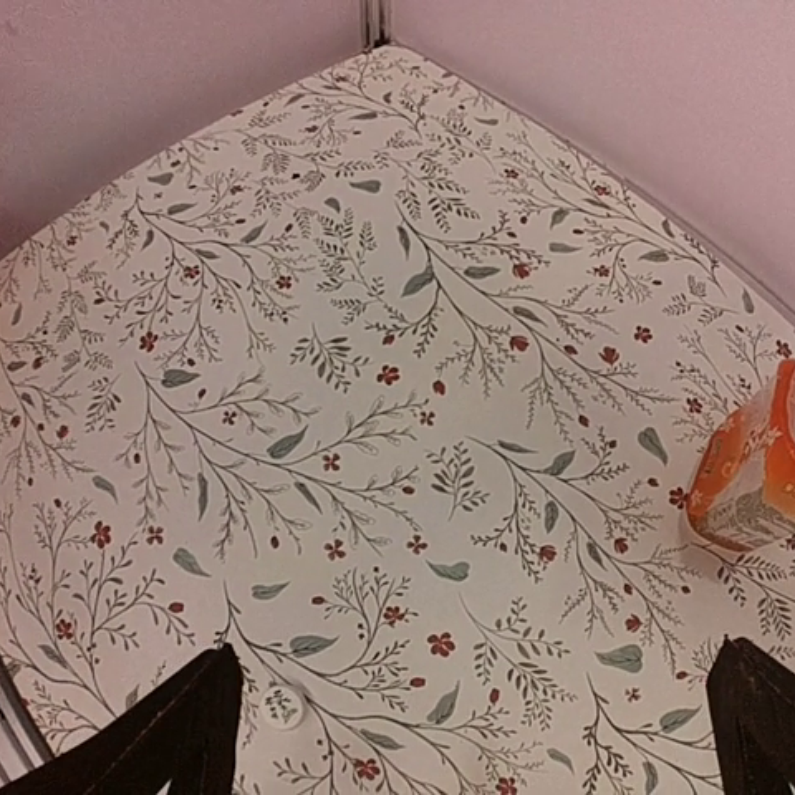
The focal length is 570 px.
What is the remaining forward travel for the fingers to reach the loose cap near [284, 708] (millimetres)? 131
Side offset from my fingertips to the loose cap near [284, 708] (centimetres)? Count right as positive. -11.7
